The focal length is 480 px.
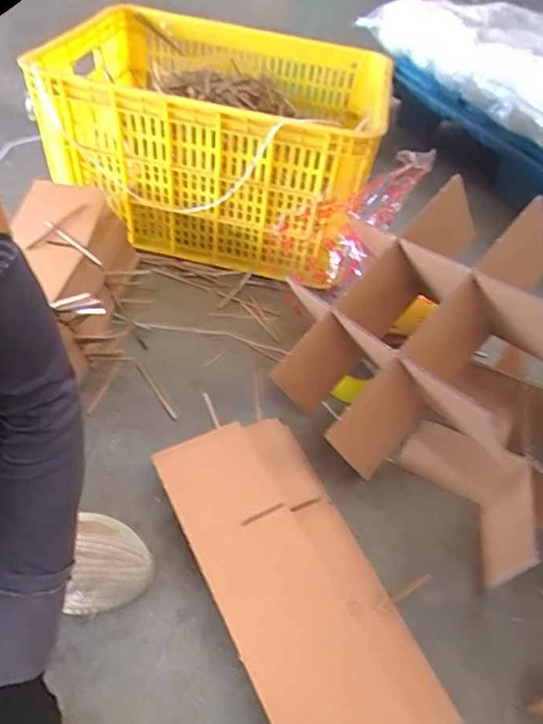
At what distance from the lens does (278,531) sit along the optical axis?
57.5 cm

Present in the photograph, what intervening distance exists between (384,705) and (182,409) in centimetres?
43.1

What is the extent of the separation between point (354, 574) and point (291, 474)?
0.460 feet

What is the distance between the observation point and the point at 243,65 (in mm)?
925

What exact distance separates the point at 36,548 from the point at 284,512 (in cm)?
30.9

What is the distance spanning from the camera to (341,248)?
78.6cm

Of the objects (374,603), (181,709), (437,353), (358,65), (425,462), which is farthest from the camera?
(358,65)

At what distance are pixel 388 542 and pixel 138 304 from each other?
53.1cm

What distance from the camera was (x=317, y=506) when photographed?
609mm

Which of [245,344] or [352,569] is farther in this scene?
[245,344]

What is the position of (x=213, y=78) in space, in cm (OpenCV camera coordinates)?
(-11.2, -55.1, 92.9)

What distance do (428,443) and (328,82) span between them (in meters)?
0.690

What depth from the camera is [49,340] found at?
0.322 m

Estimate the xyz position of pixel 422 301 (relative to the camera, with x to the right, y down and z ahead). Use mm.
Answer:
(239, -96, 766)

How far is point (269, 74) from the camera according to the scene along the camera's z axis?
93.2cm

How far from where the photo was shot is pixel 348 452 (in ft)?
1.957

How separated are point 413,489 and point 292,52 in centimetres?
78.4

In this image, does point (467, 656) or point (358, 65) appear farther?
point (358, 65)

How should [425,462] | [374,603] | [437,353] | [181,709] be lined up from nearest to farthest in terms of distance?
[181,709] → [374,603] → [425,462] → [437,353]

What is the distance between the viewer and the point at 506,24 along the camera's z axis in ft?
3.326

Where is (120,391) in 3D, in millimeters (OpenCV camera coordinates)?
(-231, 46, 737)

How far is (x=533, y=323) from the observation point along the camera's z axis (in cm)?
55.4

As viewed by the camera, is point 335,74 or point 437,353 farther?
point 335,74
